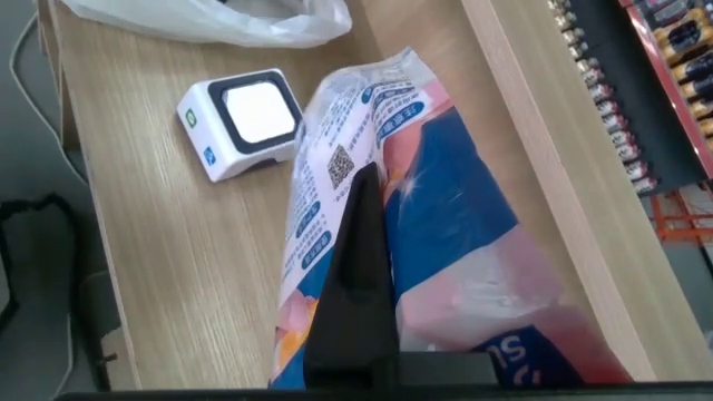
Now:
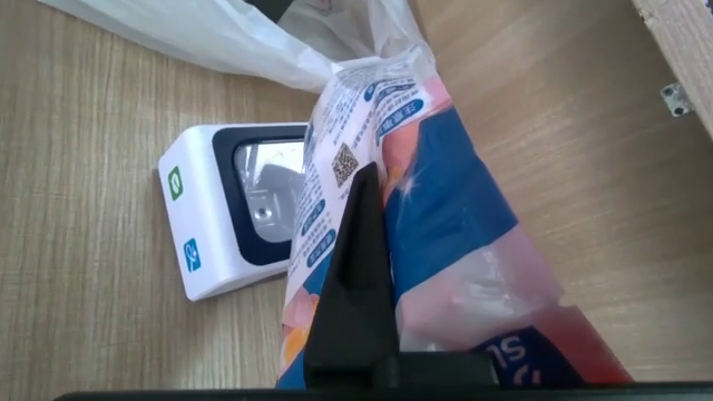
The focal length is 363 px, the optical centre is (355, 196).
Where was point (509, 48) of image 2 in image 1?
out of view
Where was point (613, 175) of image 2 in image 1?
[473, 83]
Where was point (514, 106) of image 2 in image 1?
[413, 37]
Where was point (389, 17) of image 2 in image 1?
out of view
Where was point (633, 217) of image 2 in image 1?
[483, 110]
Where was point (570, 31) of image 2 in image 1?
out of view
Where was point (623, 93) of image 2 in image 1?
hidden
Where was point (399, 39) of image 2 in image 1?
out of view
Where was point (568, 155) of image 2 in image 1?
[448, 71]
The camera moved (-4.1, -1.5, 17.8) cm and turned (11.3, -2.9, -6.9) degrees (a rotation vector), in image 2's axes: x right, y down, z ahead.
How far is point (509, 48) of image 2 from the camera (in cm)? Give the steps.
In image 1: out of view, so can't triangulate
Estimated depth: about 43.3 cm
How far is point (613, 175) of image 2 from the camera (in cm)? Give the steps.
In image 1: (473, 83)
Lens distortion: small
Corrected for the turn = (473, 83) rotated by (-11.3, 2.9, 6.9) degrees = (497, 172)
Disparity in x = 497 - 613 = -116 px
Pixels from centre = 497 - 355 = 142 px
Depth = (focal length * move right - pixels from centre * move ahead) / disparity = (363 * (-4.1) - 142 * 17.8) / (-116) = (-1488.3 - 2527.6) / (-116) = -4015.9 / (-116) = 34.6 cm
